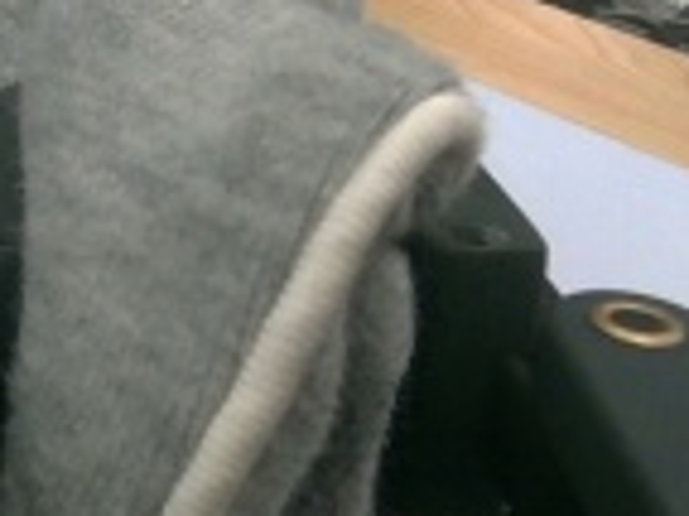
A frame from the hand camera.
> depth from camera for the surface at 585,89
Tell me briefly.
Depth: 48.1 centimeters.
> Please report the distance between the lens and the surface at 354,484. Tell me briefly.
Approximately 8.3 centimeters.
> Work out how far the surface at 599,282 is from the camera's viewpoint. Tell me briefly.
36.7 centimeters or so.
